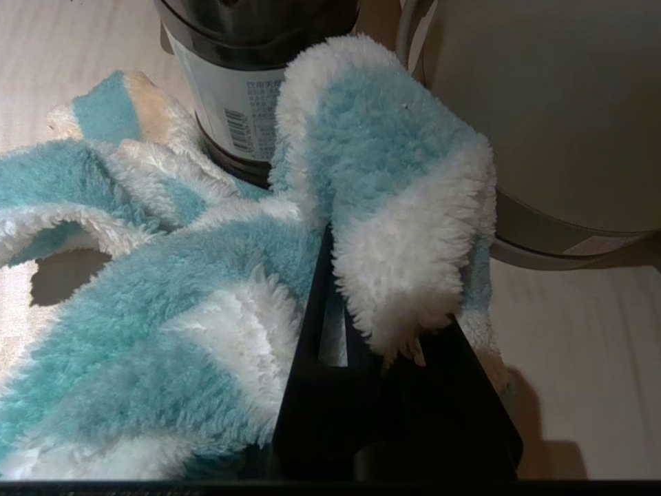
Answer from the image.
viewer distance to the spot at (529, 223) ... 181 mm
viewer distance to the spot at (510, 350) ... 201 mm
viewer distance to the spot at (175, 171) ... 159 mm
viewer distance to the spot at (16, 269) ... 199 mm
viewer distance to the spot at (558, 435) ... 191 mm
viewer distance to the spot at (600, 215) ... 161 mm
